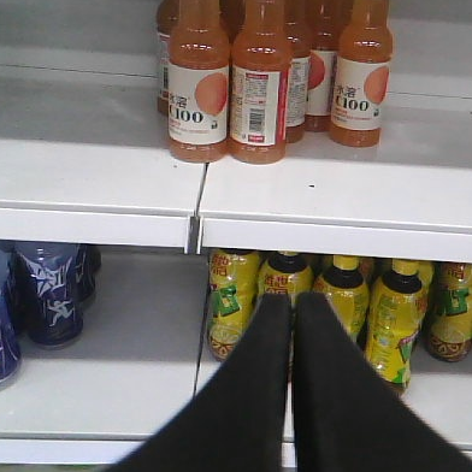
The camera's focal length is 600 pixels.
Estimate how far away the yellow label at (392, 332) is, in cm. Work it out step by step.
Real span ≈ 5.4 cm
Opposite edges: (369, 327), (415, 338)
Span in the image = sqrt((415 - 369)^2 + (338 - 327)^2) = 47 px
Distance = focal length * real span / span in the image = 600 * 5.4 / 47 = 68.9 cm
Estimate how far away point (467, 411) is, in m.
0.760
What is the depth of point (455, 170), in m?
0.688
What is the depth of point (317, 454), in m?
0.068
